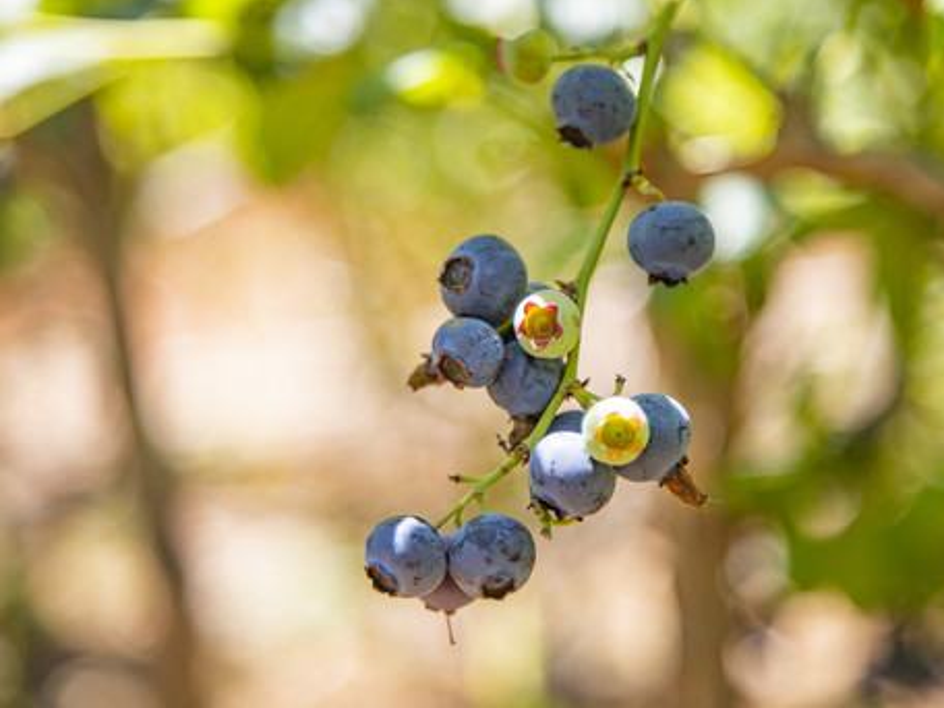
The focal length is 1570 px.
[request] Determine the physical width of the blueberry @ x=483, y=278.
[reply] About 0.6 inches
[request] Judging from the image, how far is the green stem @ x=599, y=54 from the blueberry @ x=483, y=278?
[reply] About 1.9 inches
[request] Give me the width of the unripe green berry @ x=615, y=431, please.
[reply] About 0.4 inches
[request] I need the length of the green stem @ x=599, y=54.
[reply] About 0.7 inches
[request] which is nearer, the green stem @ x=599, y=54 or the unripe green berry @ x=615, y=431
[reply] The unripe green berry
